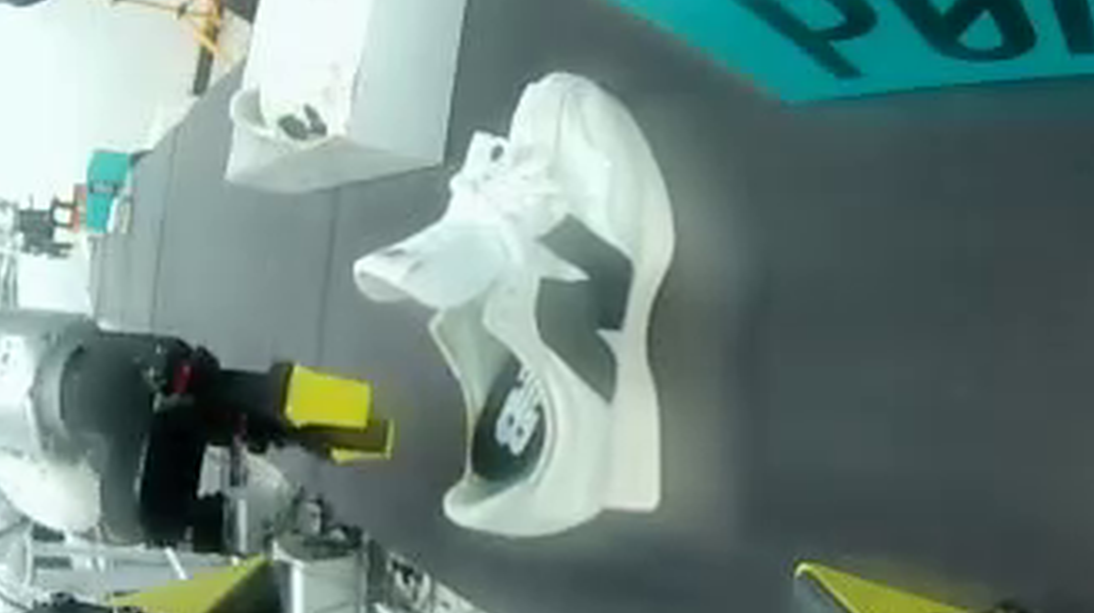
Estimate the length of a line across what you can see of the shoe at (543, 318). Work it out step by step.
Actual size ≈ 24.1 cm
Endpoints: (473, 138), (617, 508)
Size in the image = √((617 − 473)² + (508 − 138)²) = 397 px
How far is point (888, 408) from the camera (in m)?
0.311
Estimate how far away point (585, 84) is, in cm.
42.6
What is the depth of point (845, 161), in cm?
33.3
